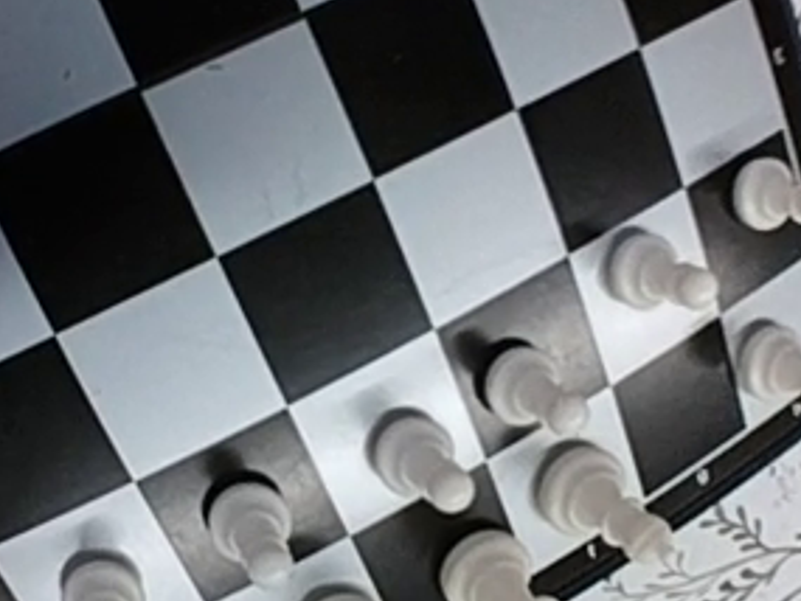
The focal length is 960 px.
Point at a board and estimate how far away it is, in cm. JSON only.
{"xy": [35, 29], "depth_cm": 15.5}
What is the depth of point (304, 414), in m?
0.175
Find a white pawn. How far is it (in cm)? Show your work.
Position in the image: (408, 445)
Opposite edges: (398, 492), (451, 438)
Size in pixels = sqrt((451 - 398)^2 + (492 - 438)^2) = 76 px
Real size: about 1.4 cm
Depth = focal length * real size / size in pixels = 960 * 1.4 / 76 = 17.7 cm
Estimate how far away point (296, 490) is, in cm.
17.7
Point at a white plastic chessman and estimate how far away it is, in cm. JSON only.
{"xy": [484, 577], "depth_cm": 17.8}
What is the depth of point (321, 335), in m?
0.174
